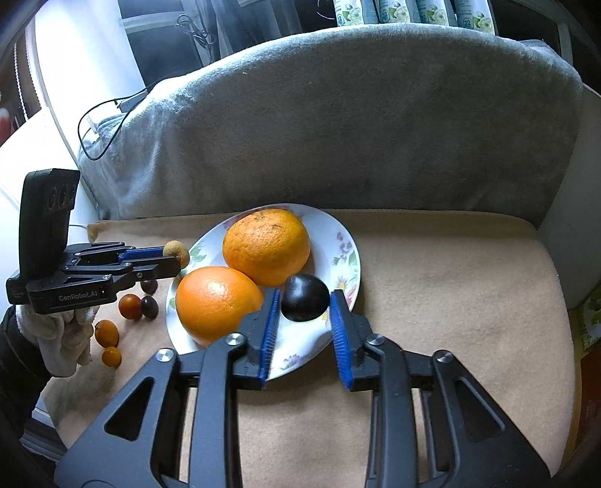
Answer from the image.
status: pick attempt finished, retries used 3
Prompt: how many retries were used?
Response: 3

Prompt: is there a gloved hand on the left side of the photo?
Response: yes, in a whitish glove

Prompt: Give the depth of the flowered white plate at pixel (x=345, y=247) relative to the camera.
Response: 18.6 centimeters.

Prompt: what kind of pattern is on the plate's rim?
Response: floral, flowers and leaves

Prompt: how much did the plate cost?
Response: can't tell from a photo

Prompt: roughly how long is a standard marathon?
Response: about 42 km

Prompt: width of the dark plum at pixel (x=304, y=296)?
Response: 2.6 centimeters.

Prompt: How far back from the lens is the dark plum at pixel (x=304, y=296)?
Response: 11.4 centimeters.

